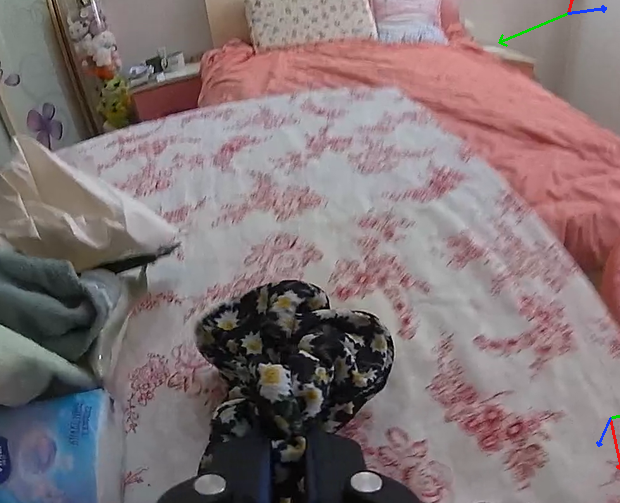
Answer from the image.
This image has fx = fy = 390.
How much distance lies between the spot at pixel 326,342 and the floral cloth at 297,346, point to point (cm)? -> 1.0 centimetres.
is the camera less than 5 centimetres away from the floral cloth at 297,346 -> No.
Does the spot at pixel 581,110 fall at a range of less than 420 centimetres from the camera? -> Yes.
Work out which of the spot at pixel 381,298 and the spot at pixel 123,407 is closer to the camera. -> The spot at pixel 123,407.
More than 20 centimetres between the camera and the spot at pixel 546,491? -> No.
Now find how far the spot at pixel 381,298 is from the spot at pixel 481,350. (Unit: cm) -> 5.3 centimetres.
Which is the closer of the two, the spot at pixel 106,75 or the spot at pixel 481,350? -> The spot at pixel 481,350.
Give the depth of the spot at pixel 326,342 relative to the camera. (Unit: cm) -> 12.4 centimetres.
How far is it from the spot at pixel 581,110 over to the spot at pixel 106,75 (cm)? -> 328.8 centimetres.
